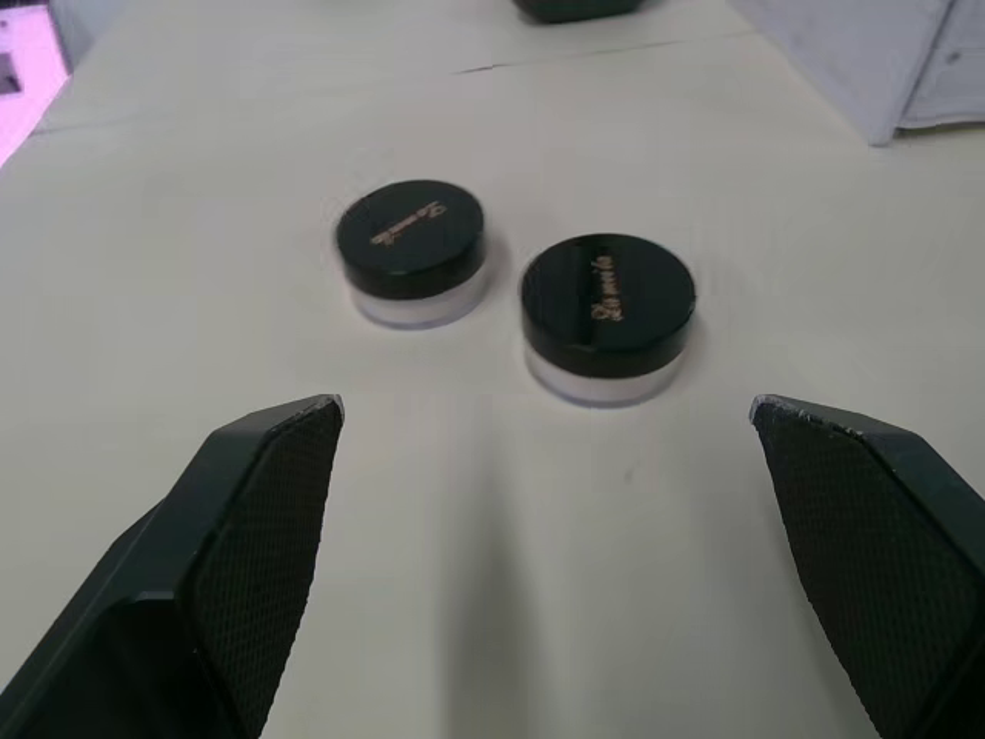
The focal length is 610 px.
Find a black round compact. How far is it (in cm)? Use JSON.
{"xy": [607, 299], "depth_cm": 17.5}
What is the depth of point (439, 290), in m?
0.197
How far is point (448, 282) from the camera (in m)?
0.197
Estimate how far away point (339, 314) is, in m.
0.215
